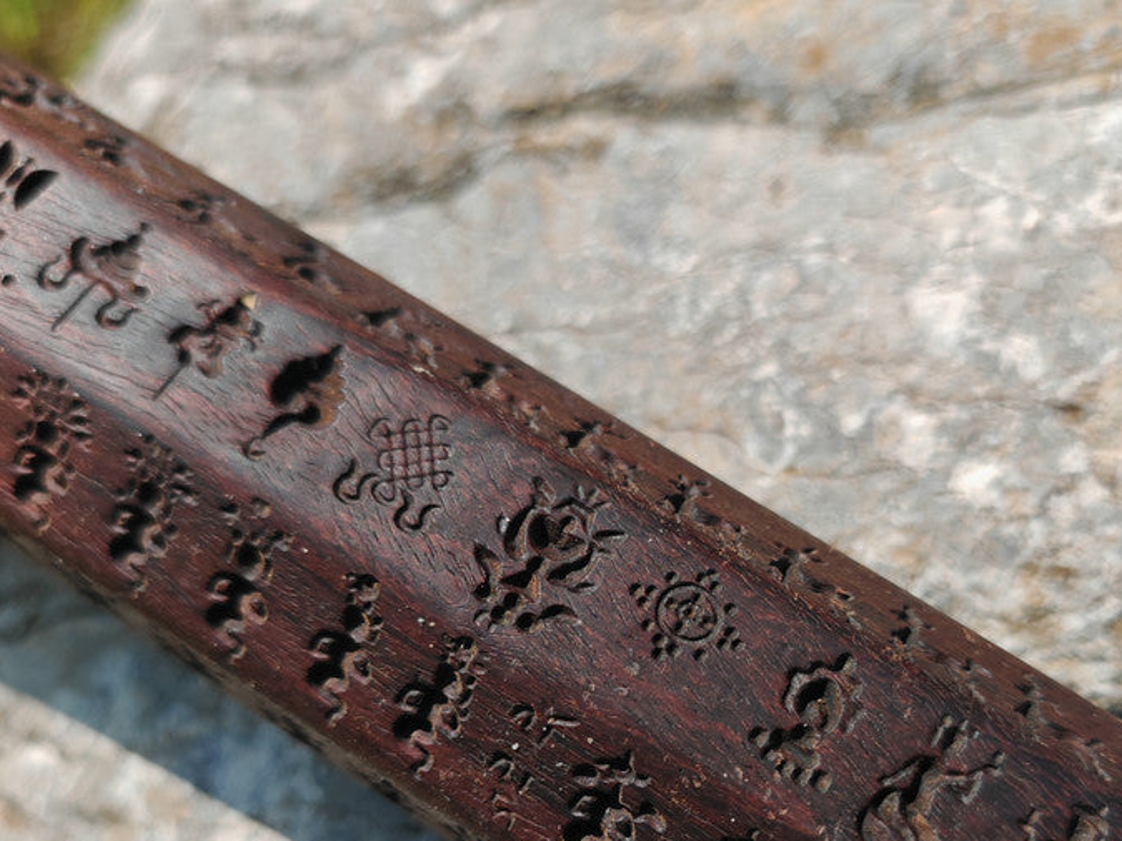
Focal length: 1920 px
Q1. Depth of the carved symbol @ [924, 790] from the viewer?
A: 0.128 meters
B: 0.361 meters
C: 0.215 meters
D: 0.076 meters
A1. A

